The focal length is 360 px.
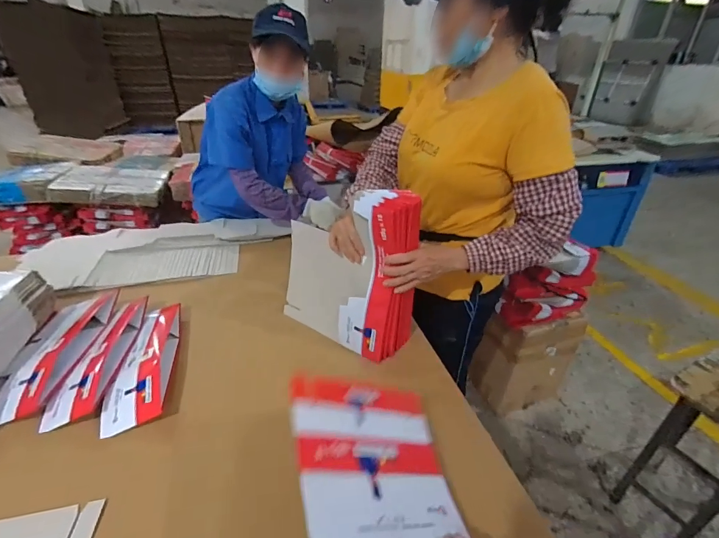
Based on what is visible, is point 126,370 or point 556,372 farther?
point 556,372

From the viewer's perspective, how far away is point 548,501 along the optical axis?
1.22 meters

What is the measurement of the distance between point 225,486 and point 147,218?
2173mm

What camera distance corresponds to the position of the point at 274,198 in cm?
121.7

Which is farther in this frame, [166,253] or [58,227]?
[58,227]

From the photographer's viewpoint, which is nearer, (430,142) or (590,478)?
(430,142)

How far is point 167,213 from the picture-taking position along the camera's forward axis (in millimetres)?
2398

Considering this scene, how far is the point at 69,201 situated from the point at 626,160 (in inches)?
130.75

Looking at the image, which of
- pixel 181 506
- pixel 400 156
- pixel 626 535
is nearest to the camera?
pixel 181 506

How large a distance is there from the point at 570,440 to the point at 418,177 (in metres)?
1.29

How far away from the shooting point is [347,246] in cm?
75.7

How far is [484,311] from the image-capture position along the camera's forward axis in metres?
0.92

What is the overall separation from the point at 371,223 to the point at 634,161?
2.31 meters

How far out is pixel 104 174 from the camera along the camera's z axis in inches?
85.68

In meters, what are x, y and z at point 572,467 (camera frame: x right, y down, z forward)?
(0.754, 0.705, 1.285)

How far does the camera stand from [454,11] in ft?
2.21

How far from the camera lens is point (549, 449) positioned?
54.66 inches

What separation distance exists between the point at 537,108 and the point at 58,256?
1.45 meters

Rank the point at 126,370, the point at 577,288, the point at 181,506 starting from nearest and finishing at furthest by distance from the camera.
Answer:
the point at 181,506, the point at 126,370, the point at 577,288

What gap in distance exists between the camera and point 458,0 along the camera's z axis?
0.66 m

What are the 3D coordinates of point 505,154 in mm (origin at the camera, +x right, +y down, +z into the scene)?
(282, -221, 702)

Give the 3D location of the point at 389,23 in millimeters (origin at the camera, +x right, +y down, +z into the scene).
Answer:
(175, -1428, 2107)

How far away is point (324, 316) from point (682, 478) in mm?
1468
